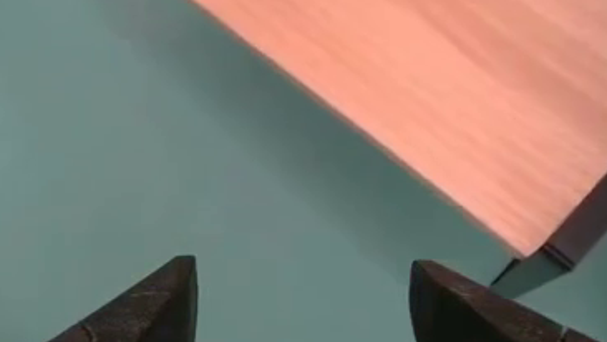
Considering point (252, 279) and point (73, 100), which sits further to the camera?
point (73, 100)

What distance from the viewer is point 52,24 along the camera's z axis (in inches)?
18.86

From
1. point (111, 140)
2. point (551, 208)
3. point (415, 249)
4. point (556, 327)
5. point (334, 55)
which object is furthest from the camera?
point (111, 140)

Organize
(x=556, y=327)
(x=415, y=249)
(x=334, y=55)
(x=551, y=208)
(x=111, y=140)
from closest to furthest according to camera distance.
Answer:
1. (x=556, y=327)
2. (x=551, y=208)
3. (x=334, y=55)
4. (x=415, y=249)
5. (x=111, y=140)

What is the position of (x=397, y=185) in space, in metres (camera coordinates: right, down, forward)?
(0.062, 0.010, 0.367)

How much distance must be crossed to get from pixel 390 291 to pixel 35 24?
401 mm

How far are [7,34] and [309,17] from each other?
380 millimetres

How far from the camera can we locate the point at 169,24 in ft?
1.482

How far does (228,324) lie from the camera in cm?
35.6

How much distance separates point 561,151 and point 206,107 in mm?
280

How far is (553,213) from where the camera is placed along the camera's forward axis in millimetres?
195

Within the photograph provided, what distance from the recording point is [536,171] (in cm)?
20.0

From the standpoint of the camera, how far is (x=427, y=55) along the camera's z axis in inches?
8.84

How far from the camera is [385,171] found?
37.1cm

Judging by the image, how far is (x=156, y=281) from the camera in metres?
0.089

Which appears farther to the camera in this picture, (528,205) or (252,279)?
(252,279)

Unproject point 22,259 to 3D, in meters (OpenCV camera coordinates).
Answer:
(-0.227, 0.071, 0.406)

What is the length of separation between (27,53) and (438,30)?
0.401 meters

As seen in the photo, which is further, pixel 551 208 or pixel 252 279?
pixel 252 279

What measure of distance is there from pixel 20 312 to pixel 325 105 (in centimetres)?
31.1

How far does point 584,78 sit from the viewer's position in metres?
0.206

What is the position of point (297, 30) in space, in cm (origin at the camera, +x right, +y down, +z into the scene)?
(-0.3, -6.3, 24.4)

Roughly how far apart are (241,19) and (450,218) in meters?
0.188
